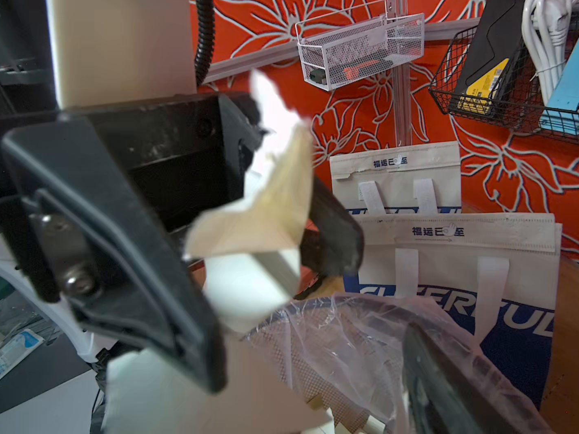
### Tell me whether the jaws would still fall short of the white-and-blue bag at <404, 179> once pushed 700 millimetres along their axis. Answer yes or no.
no

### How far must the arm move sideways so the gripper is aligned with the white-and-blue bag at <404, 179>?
I need to move sideways to line up with the white-and-blue bag at <404, 179>, and the move is 5.8 inches right.

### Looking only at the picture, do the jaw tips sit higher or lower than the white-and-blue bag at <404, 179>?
The jaw tips are lower in the picture.

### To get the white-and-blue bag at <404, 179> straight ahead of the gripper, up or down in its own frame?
In the tool frame, the vertical direction toward the white-and-blue bag at <404, 179> is down.

